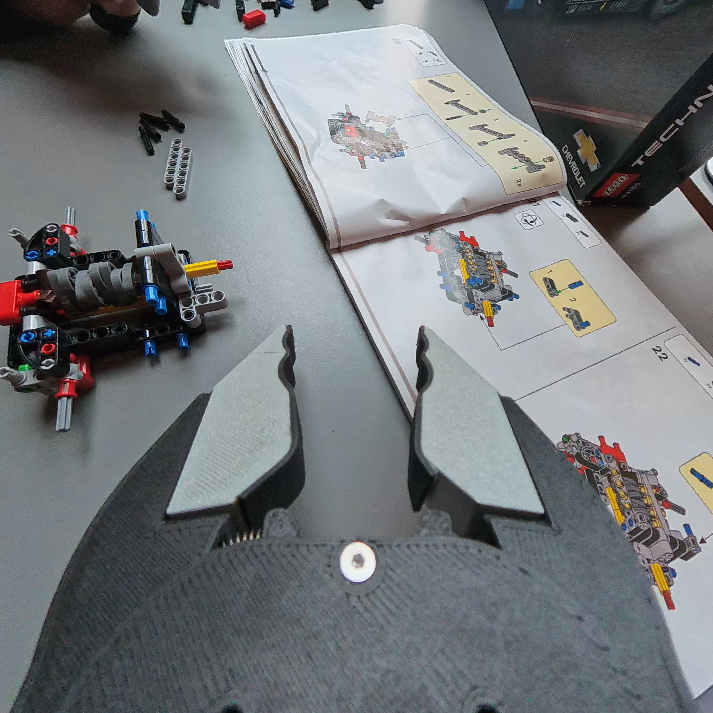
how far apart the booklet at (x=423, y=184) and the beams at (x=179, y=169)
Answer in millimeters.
173 mm.

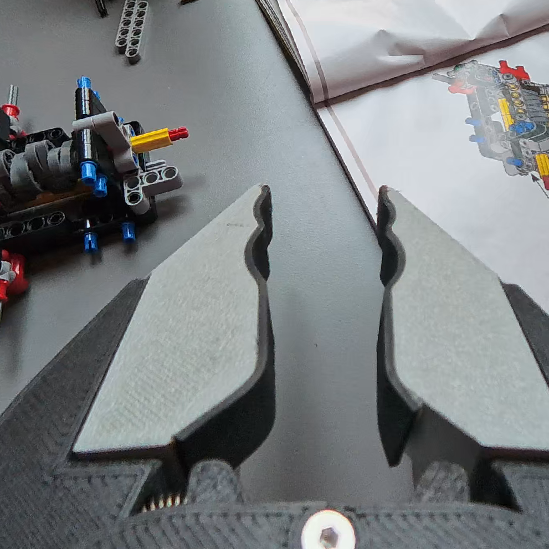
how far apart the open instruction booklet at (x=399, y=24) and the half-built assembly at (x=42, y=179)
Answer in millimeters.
177 mm.

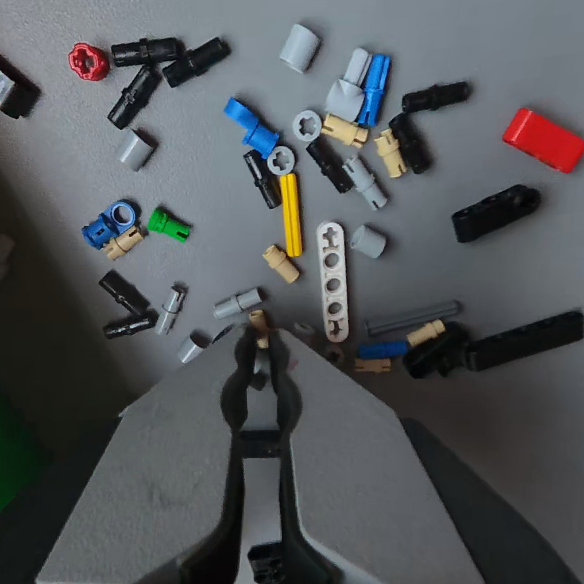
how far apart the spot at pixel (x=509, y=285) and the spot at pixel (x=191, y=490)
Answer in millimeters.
129 mm.

